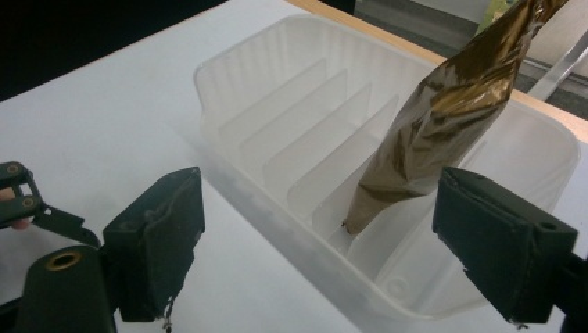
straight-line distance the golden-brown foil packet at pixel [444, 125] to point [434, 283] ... 168 mm
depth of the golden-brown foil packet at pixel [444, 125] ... 98 mm
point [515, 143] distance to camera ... 205 mm
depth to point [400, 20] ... 1481 mm
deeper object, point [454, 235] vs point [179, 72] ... point [179, 72]
